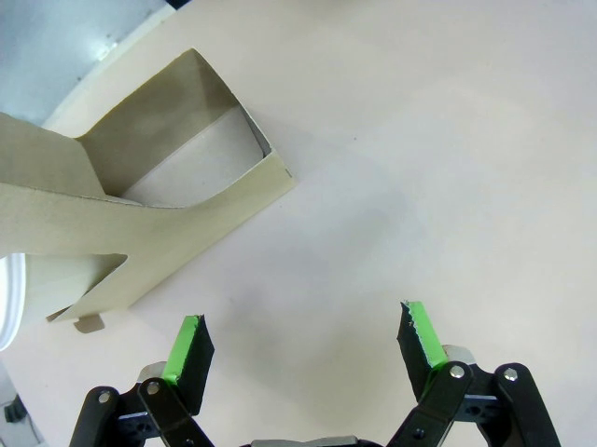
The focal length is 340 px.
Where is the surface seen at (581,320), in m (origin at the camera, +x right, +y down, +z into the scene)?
(0.243, 0.079, 0.208)

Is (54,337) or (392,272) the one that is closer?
(392,272)

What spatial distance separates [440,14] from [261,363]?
13.24 inches

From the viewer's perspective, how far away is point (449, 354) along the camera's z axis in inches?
3.85

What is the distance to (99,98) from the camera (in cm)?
28.3

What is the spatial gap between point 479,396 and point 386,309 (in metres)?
0.16

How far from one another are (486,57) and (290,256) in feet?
0.79

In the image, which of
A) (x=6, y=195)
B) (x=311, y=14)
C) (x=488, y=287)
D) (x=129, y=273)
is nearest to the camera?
(x=6, y=195)

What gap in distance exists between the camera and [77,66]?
1.32 m

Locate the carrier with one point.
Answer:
(186,209)

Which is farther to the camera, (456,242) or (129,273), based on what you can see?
(456,242)

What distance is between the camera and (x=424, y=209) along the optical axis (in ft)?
0.77

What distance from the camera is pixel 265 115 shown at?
0.26 m

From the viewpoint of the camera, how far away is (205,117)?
0.24m

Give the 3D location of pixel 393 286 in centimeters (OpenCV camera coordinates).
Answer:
(6.8, 4.2, 23.5)

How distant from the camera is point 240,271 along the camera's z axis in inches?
9.88

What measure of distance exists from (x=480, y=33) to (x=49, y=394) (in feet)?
1.87

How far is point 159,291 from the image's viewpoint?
259 millimetres
